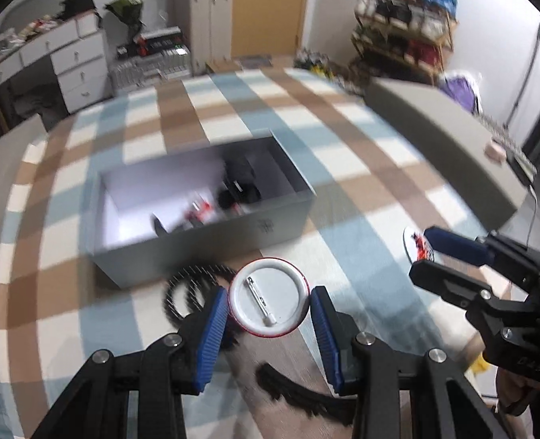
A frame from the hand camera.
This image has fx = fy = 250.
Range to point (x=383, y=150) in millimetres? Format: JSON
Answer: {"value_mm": 361}
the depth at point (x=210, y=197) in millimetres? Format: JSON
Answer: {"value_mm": 263}
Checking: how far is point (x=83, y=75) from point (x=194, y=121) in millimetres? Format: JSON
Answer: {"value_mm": 1402}
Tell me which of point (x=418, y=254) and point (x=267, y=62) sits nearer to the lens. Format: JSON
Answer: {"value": "point (x=418, y=254)"}
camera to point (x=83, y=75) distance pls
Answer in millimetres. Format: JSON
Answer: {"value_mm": 992}
